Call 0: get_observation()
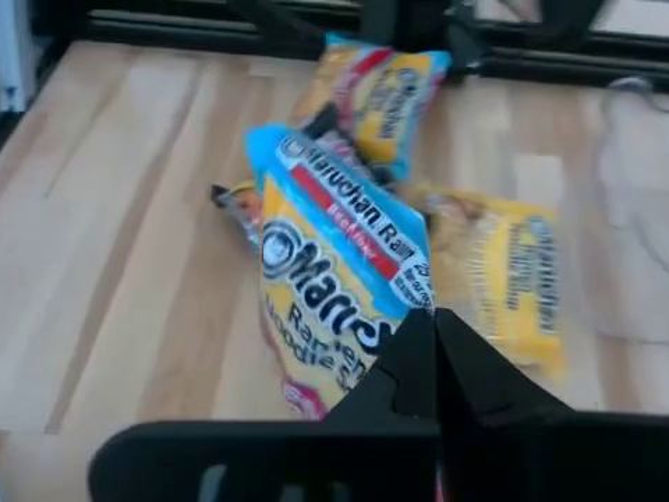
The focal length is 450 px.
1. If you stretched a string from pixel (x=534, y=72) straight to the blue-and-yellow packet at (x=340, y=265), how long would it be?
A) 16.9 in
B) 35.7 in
A
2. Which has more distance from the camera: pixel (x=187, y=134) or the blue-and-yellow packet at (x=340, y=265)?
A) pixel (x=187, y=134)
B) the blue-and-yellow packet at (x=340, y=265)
A
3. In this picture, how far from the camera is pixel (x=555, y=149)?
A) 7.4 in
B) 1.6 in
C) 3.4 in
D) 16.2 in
D
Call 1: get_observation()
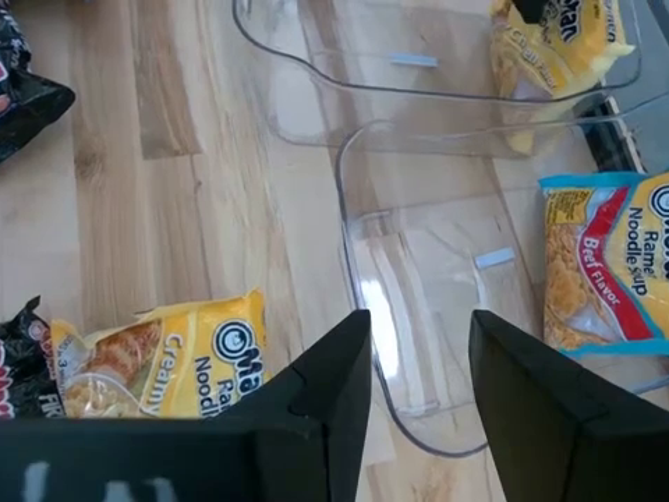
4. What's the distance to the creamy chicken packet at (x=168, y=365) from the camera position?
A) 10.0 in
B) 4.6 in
A
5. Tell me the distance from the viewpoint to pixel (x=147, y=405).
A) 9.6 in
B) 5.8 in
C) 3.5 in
A
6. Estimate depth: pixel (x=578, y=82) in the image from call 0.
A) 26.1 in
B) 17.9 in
B
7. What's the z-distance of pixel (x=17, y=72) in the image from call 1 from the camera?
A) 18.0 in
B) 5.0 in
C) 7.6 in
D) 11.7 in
D
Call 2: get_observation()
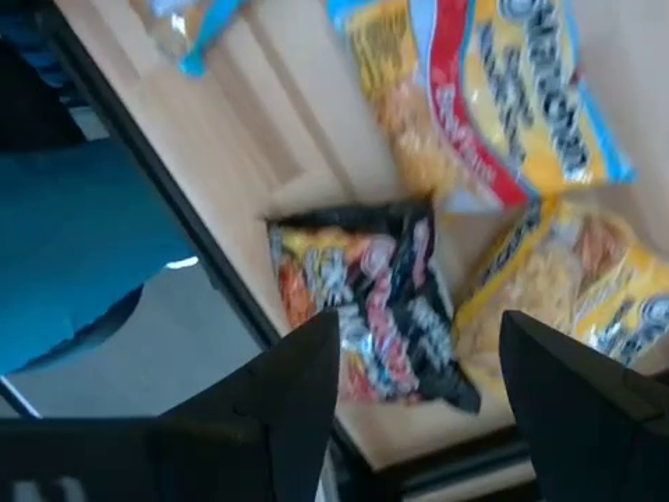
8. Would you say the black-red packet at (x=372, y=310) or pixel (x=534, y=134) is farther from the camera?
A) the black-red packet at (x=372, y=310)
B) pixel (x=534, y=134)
A
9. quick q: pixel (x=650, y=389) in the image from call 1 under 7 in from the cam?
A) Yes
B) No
B
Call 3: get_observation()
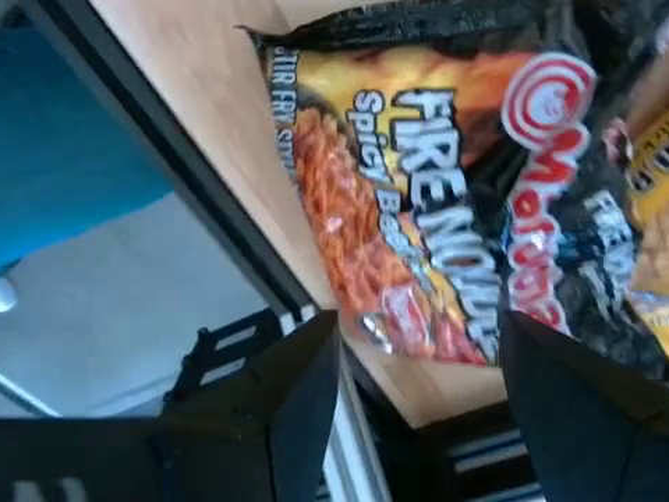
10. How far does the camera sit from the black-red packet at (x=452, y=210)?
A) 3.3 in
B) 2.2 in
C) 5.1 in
C
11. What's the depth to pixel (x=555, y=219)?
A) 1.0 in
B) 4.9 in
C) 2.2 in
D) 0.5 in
B
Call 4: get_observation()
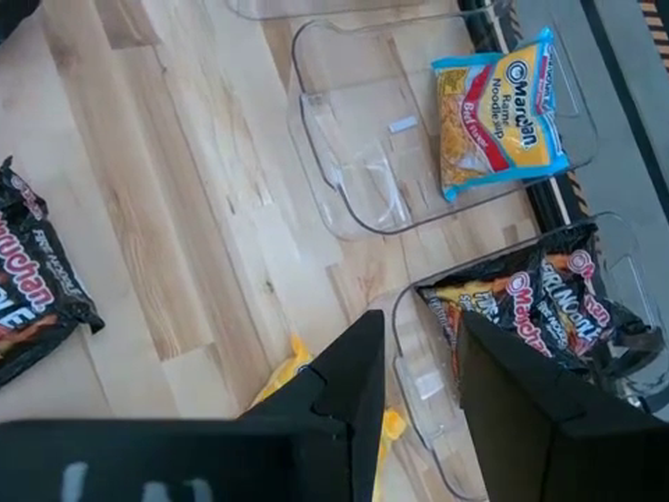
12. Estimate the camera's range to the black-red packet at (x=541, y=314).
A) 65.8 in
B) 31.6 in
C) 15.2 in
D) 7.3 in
C
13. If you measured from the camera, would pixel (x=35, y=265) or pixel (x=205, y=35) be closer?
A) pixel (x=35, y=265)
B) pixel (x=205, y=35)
A
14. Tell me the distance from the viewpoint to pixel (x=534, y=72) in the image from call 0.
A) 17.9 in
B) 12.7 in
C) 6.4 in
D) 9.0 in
A
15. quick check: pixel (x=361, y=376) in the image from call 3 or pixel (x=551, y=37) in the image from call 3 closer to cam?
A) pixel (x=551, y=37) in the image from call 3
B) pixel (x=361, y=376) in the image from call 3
A
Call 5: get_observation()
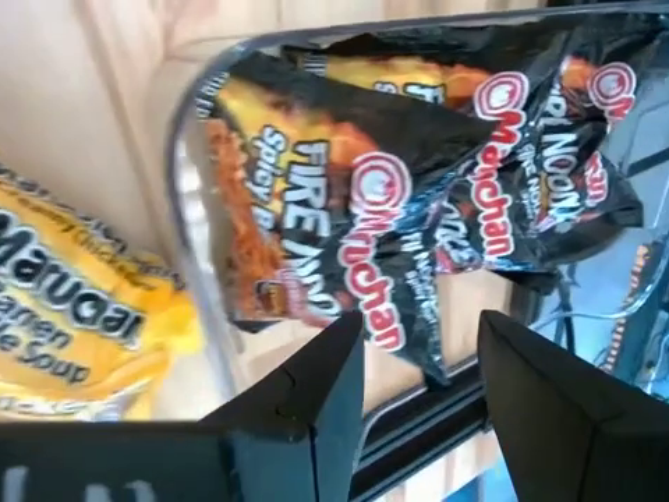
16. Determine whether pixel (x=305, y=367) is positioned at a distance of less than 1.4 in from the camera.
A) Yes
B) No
B
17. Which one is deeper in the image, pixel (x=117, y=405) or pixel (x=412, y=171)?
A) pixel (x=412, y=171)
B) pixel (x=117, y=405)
B
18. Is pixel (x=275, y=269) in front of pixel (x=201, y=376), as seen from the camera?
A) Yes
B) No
A
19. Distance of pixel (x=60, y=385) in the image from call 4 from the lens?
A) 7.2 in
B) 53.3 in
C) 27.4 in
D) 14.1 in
D
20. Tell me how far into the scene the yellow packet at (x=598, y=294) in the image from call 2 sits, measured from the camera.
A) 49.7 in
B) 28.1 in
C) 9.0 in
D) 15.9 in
C
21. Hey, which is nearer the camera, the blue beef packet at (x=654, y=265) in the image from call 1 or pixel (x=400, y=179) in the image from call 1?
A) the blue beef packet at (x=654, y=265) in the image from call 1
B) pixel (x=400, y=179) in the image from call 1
A
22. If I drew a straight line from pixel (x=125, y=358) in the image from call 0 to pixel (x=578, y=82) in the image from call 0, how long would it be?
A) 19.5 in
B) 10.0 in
A
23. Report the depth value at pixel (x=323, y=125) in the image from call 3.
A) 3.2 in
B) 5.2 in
B
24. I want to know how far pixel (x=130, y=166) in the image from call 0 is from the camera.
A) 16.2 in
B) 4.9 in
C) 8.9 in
A
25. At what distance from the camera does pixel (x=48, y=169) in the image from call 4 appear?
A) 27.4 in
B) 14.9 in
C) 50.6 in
B
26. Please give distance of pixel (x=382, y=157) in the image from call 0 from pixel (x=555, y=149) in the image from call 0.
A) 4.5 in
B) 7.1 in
B
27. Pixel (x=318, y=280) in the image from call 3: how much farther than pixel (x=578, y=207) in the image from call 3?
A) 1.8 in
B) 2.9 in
B
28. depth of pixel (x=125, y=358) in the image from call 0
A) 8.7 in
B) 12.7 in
B
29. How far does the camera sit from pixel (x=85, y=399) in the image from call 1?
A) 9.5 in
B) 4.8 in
A
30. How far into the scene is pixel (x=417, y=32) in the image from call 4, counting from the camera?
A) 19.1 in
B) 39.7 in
A
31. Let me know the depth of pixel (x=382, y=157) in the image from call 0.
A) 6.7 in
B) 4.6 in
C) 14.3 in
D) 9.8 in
C
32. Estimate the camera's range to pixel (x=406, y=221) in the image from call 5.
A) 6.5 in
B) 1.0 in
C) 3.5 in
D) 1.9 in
A
